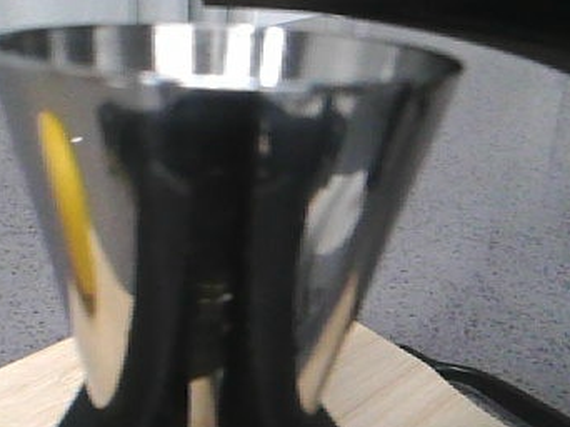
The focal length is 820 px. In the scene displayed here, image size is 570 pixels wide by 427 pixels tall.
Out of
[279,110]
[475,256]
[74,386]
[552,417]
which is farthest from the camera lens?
[475,256]

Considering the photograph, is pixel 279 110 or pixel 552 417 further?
pixel 552 417

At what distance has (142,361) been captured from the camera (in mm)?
73

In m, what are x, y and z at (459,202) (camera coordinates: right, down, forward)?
(0.106, -0.007, 0.518)

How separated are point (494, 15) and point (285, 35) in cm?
2.8

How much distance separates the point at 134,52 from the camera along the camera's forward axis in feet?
0.357

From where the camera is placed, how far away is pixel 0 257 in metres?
0.403

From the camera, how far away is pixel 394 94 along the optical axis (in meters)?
0.066

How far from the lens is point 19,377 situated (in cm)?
30.1

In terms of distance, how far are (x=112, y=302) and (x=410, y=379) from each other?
0.892 ft

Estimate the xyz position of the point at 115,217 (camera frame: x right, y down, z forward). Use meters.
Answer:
(-0.014, 0.000, 0.066)

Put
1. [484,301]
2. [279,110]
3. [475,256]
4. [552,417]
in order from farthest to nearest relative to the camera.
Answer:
[475,256] > [484,301] > [552,417] > [279,110]

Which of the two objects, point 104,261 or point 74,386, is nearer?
point 104,261

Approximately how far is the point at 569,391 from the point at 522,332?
0.131ft

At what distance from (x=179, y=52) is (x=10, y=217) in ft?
1.167

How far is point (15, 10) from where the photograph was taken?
24.90 inches

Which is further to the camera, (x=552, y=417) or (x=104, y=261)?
(x=552, y=417)

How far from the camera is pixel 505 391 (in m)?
0.337

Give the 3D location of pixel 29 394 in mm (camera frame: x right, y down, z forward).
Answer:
(-93, 66, 293)

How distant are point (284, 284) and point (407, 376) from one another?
0.273 m

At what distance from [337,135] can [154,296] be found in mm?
21

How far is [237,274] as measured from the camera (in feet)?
0.221

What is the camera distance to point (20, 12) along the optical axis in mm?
636
